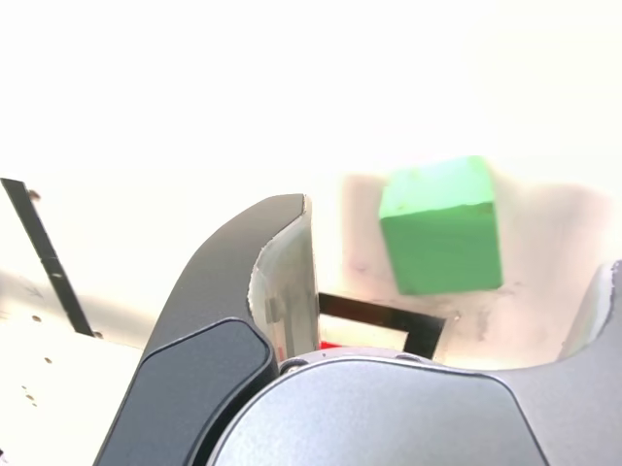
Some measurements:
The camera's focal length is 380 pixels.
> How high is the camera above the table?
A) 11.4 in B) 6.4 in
B
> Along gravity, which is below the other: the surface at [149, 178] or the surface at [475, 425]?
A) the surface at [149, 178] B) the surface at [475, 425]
A
